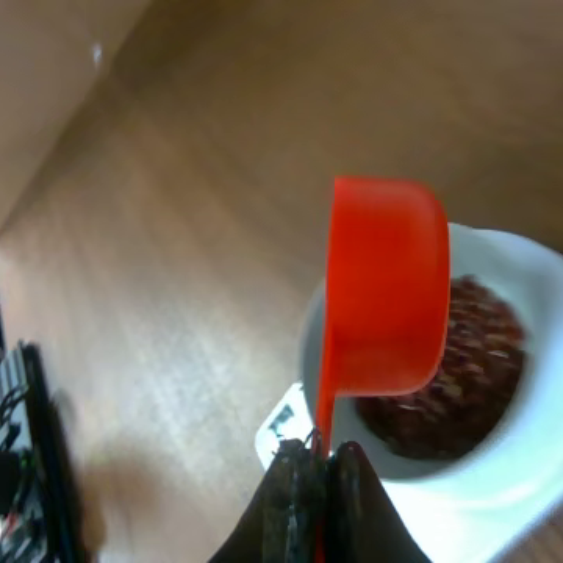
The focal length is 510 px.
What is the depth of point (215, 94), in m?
0.590
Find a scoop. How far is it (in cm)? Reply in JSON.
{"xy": [388, 240], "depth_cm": 10.6}
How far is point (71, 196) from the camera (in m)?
0.747
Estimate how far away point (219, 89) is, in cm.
58.9
